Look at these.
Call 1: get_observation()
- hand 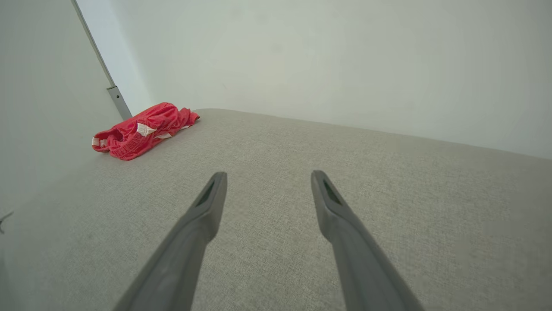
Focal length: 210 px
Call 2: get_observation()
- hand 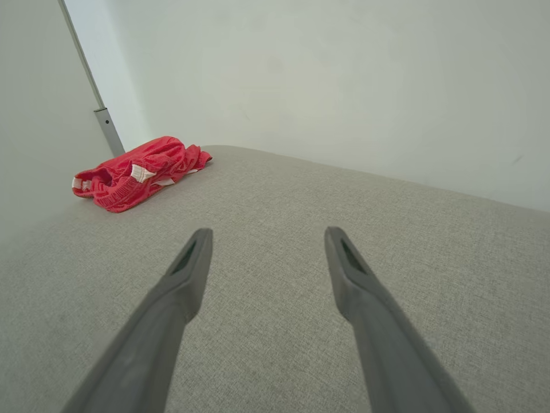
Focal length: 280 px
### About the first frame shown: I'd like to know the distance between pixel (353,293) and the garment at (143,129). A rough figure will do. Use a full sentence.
The direct distance between pixel (353,293) and the garment at (143,129) works out to 42 centimetres.

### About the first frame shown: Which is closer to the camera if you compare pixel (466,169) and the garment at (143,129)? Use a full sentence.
Of pixel (466,169) and the garment at (143,129), the camera is closer to pixel (466,169).

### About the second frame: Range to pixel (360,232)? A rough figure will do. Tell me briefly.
The depth of pixel (360,232) is 27 centimetres.

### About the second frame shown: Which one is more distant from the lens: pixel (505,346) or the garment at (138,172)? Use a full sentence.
Comparing how far pixel (505,346) and the garment at (138,172) are from the camera, the farther is the garment at (138,172).

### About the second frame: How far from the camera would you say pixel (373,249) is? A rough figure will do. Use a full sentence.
The estimated depth of pixel (373,249) from the camera is 25 centimetres.

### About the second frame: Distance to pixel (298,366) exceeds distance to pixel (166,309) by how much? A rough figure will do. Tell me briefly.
Depth-wise, pixel (298,366) exceeds pixel (166,309) by 10 centimetres.

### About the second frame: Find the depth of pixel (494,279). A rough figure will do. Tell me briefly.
The camera is separated from pixel (494,279) by 20 centimetres.

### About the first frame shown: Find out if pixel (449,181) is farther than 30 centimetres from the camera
nope

